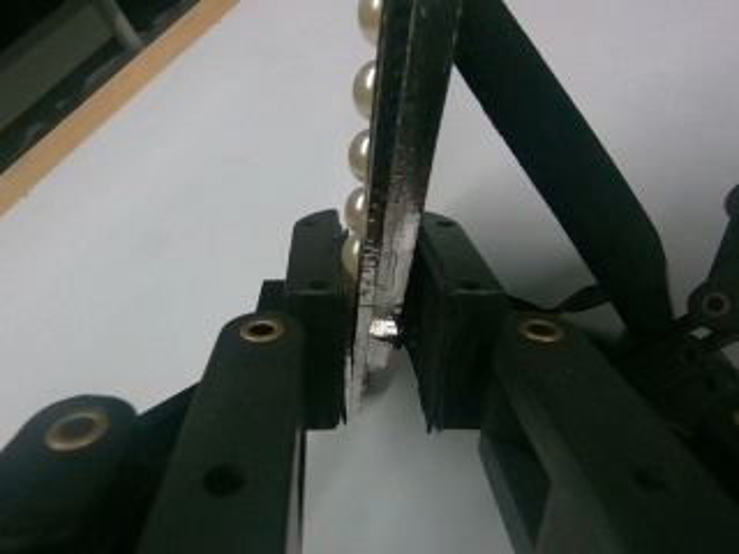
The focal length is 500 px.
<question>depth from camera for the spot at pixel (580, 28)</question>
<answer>27.2 centimetres.</answer>
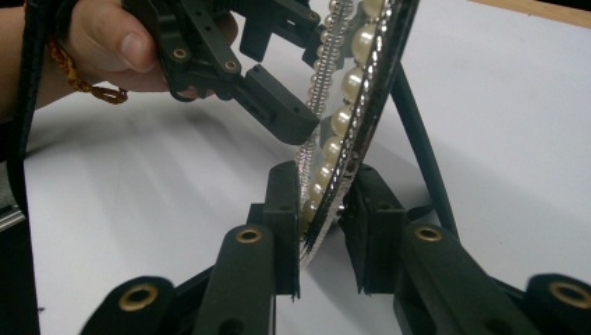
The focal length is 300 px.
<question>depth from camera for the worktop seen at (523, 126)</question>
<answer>22.3 centimetres.</answer>
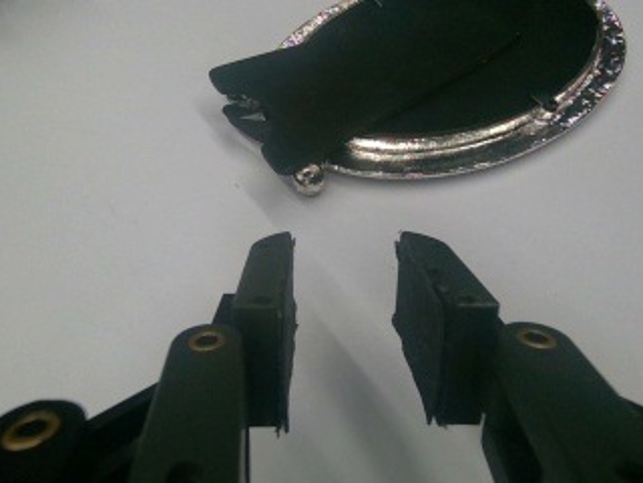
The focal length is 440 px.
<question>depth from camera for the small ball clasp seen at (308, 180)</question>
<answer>16.1 centimetres.</answer>
